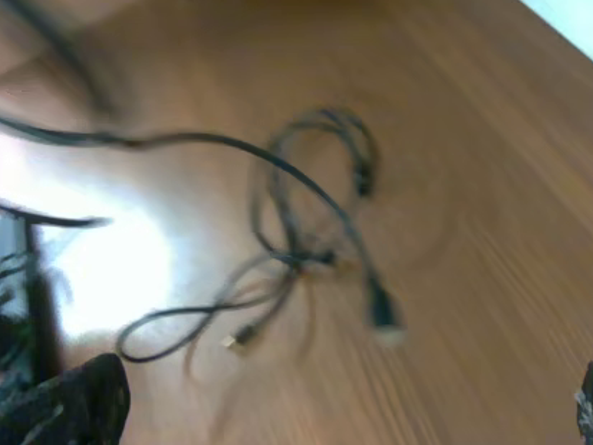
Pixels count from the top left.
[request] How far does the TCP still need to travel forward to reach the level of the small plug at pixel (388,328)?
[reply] 31 cm
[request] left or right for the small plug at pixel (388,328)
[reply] right
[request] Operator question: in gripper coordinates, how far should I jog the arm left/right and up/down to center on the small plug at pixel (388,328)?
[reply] right: 3 cm / down: 23 cm
